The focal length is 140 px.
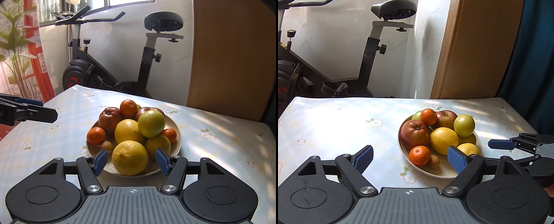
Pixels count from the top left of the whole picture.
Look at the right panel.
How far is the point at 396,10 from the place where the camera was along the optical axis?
0.503 meters

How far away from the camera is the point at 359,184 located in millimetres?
61

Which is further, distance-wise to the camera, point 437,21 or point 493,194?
point 437,21

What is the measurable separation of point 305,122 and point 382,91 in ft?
2.755

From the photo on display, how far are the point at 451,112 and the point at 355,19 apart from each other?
87.1 centimetres

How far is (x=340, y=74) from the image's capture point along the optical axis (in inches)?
36.68

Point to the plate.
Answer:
(441,174)

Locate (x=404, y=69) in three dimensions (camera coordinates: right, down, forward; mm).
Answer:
(-81, -321, 1051)

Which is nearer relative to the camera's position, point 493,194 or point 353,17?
point 493,194

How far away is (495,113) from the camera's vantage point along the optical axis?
1.603ft

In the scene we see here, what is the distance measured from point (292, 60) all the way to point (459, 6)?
82.2 centimetres

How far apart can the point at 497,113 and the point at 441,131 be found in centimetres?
33.6

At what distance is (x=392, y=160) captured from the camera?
278 mm

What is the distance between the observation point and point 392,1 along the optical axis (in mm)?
441

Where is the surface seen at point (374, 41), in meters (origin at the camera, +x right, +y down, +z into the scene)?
(-0.203, -0.350, 0.623)

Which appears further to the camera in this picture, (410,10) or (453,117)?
(410,10)

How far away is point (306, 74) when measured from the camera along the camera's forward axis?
1.971 ft

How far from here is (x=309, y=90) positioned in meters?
0.667
